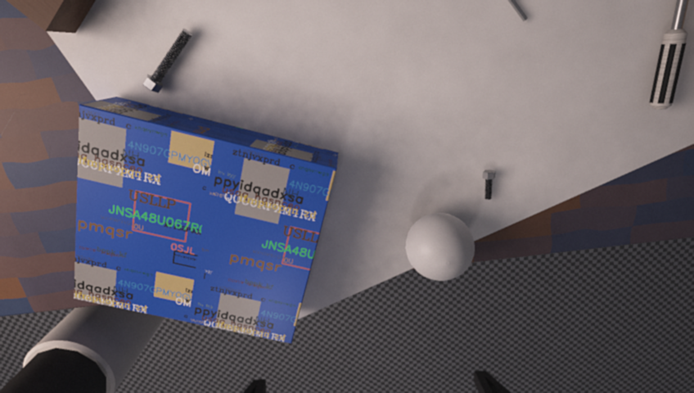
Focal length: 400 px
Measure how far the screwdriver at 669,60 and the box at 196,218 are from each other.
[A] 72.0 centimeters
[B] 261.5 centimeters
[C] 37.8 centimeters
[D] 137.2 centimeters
C
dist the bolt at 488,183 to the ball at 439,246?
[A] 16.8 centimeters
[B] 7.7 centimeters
B
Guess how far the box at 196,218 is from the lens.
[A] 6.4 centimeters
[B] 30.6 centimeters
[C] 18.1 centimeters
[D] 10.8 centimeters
B
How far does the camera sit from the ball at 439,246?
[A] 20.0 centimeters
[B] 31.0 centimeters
B
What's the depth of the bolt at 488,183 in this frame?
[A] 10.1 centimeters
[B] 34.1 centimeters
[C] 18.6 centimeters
B
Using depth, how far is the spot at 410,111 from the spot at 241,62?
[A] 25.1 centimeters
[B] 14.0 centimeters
B
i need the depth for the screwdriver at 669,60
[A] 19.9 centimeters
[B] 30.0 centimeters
B
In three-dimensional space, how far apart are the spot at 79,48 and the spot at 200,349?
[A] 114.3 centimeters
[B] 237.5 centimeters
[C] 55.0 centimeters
A
